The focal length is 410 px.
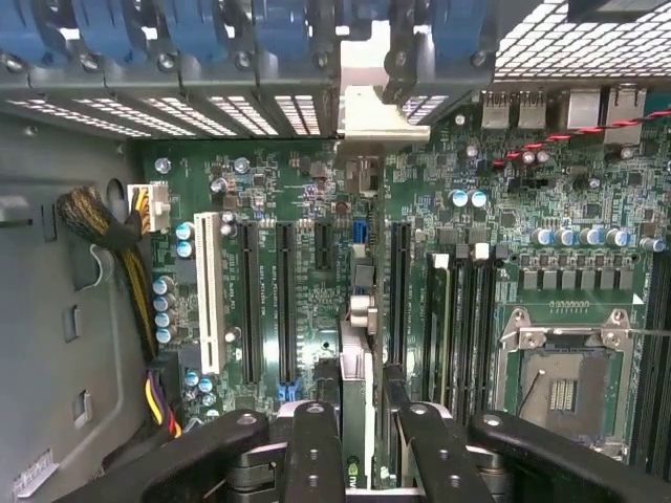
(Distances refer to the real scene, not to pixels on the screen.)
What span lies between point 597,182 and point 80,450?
0.273 meters

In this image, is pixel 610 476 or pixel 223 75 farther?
pixel 223 75

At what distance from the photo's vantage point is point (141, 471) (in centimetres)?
7.9

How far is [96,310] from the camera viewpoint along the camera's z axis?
188 millimetres

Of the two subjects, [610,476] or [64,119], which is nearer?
[610,476]

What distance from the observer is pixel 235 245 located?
22.3 centimetres

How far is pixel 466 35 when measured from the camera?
0.095 meters

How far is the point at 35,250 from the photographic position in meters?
0.149

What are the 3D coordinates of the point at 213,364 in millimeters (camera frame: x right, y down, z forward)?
(-65, 58, 221)

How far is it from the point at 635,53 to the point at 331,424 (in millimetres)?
162

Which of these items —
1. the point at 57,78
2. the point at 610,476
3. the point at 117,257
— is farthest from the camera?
the point at 117,257

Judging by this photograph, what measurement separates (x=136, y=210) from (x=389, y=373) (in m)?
0.131

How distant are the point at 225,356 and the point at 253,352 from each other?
0.050 ft

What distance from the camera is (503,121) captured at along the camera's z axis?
199mm

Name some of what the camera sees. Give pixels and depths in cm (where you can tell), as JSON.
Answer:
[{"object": "open processor socket", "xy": [566, 383], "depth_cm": 23.2}, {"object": "motherboard", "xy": [274, 178], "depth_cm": 21.8}, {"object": "gpu", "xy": [356, 367]}]

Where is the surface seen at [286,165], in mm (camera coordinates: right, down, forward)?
(-25, -48, 217)

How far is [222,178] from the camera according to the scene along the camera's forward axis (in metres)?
0.218

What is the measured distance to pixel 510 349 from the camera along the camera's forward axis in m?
0.229
